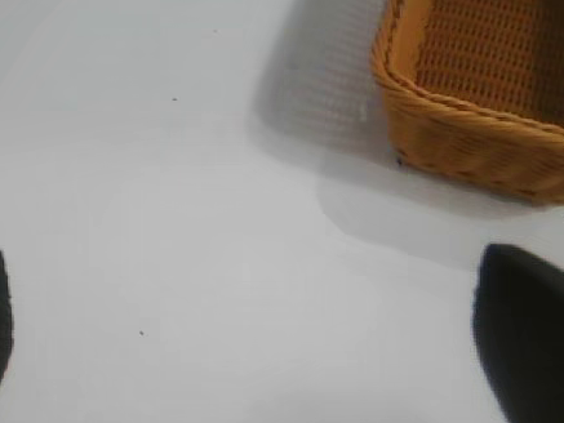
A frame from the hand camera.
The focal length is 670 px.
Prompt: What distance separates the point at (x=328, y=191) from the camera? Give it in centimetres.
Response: 45.2 centimetres.

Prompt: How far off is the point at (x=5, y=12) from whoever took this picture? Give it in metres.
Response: 0.510 metres.

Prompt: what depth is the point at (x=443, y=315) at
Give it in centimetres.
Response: 41.4 centimetres.

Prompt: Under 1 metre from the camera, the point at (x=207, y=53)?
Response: Yes.

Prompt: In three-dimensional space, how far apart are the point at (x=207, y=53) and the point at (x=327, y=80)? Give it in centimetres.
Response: 9.6 centimetres.

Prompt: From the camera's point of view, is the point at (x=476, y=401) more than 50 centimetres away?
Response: No.

